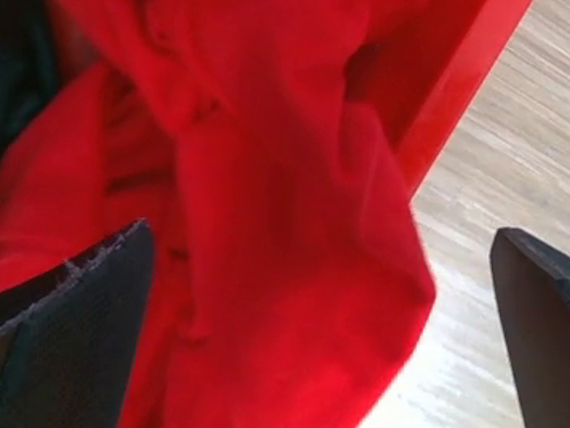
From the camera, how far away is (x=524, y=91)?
0.264 m

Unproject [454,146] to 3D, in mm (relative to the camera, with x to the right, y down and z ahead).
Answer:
(74, -30, 268)

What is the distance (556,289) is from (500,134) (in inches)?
6.90

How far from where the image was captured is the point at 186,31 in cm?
18.0

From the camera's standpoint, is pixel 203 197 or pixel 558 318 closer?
pixel 558 318

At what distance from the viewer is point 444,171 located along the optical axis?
10.65 inches

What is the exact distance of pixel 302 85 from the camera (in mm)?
161

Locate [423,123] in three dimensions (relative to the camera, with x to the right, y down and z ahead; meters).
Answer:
(0.041, -0.027, 0.183)

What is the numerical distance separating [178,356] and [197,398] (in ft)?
0.062

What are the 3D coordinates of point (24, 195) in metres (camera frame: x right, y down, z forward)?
(-0.085, -0.007, 0.213)

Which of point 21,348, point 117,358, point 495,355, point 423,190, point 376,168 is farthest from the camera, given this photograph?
point 495,355

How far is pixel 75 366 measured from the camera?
0.107 metres

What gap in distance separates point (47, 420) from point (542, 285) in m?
0.086

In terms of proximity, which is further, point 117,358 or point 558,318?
point 117,358

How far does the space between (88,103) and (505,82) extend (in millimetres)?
170

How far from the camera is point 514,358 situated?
13.1 cm

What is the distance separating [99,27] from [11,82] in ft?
0.120

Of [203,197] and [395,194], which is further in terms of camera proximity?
[203,197]

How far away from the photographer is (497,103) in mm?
265

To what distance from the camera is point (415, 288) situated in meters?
0.164

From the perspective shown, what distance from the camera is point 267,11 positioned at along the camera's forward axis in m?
0.162

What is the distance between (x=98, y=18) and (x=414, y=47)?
104mm

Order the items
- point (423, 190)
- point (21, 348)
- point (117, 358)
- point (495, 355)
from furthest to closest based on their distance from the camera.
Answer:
point (495, 355) > point (423, 190) > point (117, 358) > point (21, 348)
